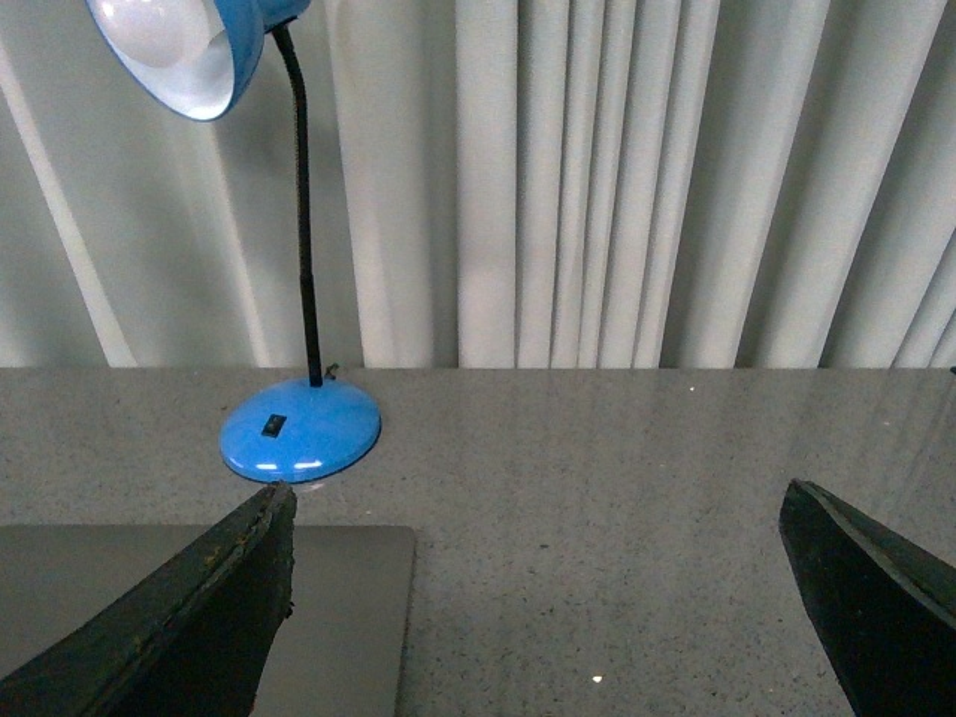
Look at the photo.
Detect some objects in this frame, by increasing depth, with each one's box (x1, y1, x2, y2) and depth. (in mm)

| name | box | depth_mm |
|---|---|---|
| gray mat | [0, 526, 414, 717] | 343 |
| blue desk lamp | [87, 0, 381, 482] | 354 |
| white curtain | [0, 0, 956, 367] | 518 |

